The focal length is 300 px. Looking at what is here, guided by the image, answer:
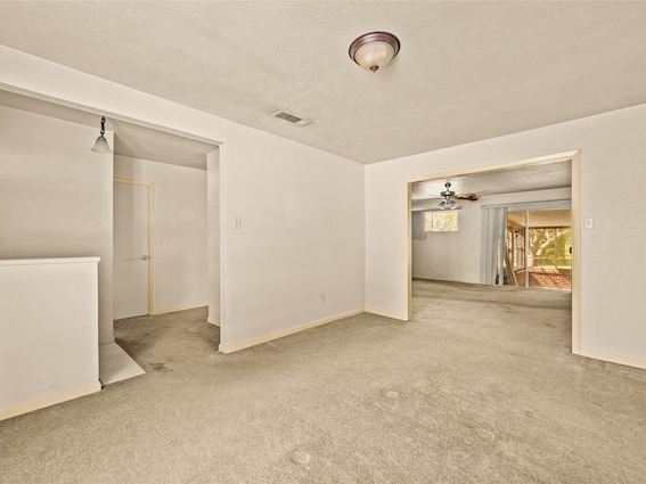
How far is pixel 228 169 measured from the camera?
3.36 m

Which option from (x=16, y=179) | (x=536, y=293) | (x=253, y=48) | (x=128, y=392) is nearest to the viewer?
(x=253, y=48)

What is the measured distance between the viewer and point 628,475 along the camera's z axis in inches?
63.4

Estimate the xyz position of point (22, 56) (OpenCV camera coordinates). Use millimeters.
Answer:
(-2105, -1299, 2101)

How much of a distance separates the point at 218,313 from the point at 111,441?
8.18 feet

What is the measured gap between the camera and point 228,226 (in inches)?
133

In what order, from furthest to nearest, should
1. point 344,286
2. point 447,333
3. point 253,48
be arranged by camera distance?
point 344,286 > point 447,333 > point 253,48

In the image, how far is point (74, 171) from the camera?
3292 mm

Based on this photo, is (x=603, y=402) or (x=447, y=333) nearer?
(x=603, y=402)

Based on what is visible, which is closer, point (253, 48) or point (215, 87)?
point (253, 48)

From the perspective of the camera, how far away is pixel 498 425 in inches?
79.9

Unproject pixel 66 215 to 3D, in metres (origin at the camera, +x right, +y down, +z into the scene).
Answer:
(-2.76, -0.28, 3.24)

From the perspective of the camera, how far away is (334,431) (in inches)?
76.7

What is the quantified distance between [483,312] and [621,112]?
328 cm

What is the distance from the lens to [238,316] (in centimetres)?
344

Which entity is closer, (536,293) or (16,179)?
(16,179)

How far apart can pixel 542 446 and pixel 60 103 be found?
4083mm

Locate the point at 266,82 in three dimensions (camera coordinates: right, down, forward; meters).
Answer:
(-0.47, -1.32, 2.52)

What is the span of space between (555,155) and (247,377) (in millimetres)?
3967

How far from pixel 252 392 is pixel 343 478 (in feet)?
3.64

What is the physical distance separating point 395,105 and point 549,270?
1109 centimetres

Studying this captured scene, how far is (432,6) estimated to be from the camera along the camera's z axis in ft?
5.56

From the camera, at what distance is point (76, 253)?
330cm
